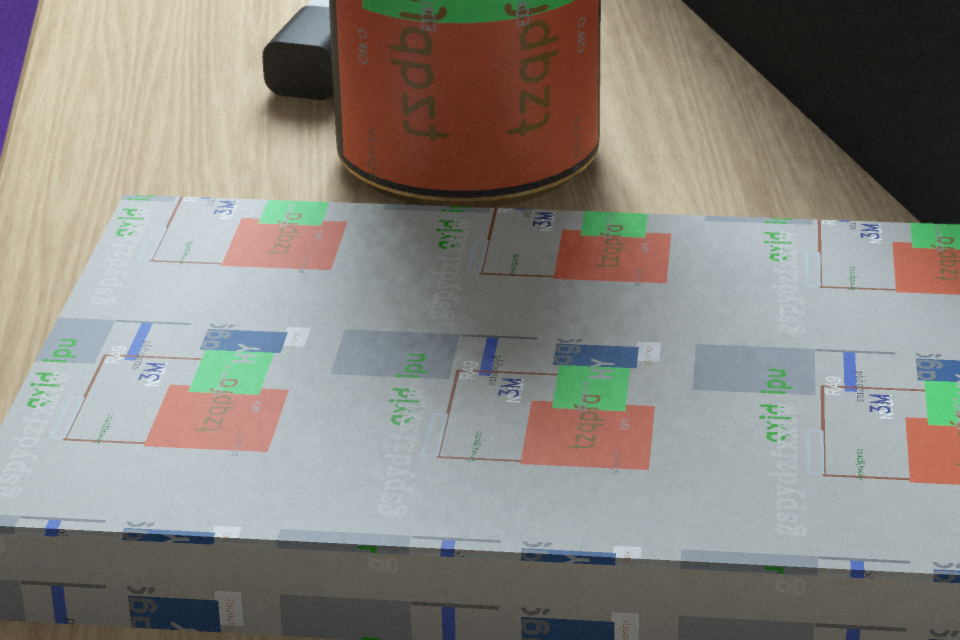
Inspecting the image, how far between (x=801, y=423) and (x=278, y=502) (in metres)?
0.10

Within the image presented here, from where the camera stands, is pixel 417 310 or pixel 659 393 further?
pixel 417 310

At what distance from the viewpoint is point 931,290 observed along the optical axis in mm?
503

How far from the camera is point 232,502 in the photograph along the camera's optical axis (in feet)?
1.44

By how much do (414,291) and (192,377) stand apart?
5.5 cm

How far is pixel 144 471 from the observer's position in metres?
0.45

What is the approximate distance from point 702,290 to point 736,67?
163 mm

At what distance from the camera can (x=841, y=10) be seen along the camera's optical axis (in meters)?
0.59

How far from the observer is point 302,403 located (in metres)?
0.47

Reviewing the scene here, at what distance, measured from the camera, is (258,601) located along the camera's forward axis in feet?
1.43

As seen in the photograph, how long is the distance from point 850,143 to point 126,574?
0.808ft

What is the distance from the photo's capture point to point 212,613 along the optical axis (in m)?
0.44

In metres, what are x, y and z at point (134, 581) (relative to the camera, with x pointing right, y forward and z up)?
(-0.062, 0.436, -0.047)

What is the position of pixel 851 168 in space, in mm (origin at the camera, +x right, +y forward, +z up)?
(92, 599, 38)

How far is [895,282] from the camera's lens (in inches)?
19.93

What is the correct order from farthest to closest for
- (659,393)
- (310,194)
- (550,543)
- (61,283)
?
(310,194), (61,283), (659,393), (550,543)

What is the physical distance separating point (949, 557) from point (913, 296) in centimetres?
9.3

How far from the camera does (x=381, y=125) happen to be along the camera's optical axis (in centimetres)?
57.6

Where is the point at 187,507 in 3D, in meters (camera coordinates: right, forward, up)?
(-0.053, 0.438, -0.034)

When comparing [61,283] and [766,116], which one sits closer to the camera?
[61,283]

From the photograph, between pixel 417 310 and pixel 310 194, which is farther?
pixel 310 194

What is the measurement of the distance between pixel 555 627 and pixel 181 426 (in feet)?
0.28

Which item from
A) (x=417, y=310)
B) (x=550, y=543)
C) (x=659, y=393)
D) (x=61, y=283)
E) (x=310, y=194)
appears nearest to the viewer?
(x=550, y=543)
